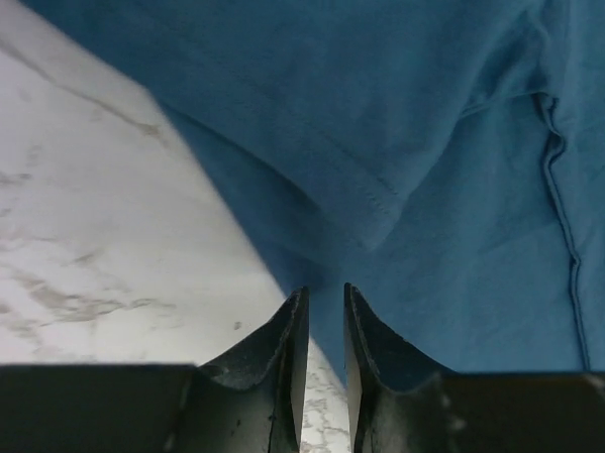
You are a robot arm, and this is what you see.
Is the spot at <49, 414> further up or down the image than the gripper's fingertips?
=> down
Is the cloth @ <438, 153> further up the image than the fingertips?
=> yes
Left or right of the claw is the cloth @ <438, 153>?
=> right
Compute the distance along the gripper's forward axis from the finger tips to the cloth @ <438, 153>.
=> 2.9 centimeters
